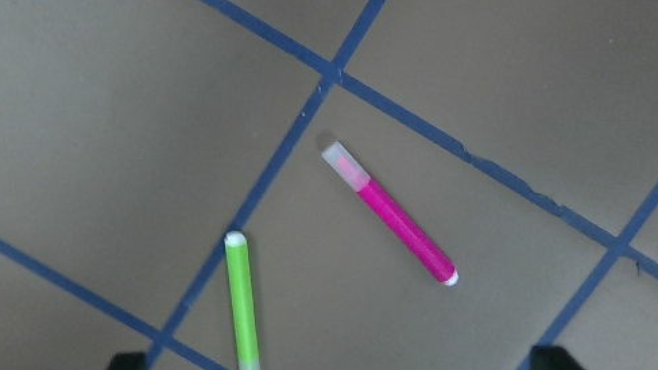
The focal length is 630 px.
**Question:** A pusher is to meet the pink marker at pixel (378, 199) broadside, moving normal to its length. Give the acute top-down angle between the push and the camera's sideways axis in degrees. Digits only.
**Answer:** 39

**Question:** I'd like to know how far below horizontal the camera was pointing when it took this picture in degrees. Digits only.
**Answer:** 75

